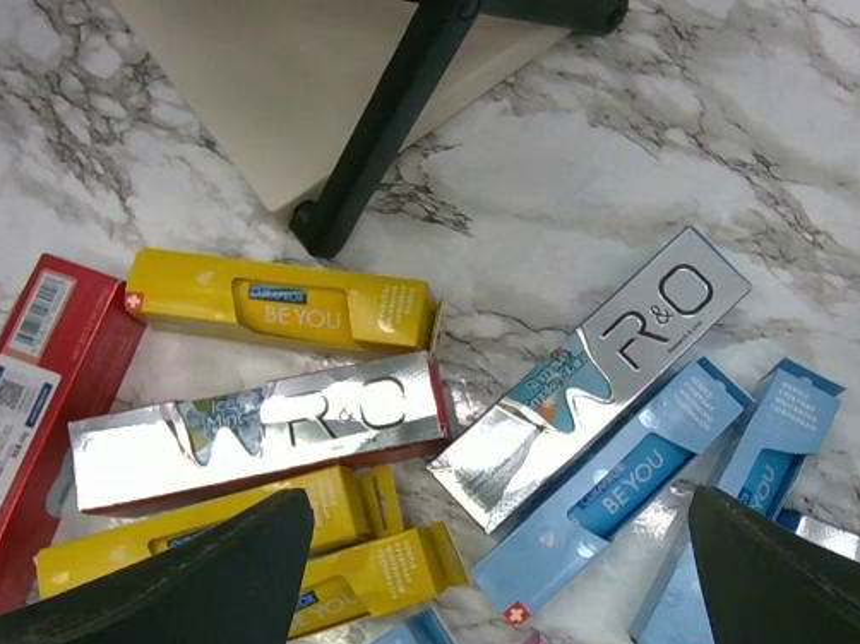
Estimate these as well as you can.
Operator: Which lateral direction should the end effector move to get clear of the light blue toothpaste box seen at (x=787, y=423)?
Robot: left
Operator: Please state how far the light blue toothpaste box seen at (x=787, y=423) has to travel left/right, up/down and forward/back, in directions relative to the camera, to get to the red box seen at (x=60, y=358).
Robot: 0.372 m to the left, then 0.033 m up, then 0.001 m forward
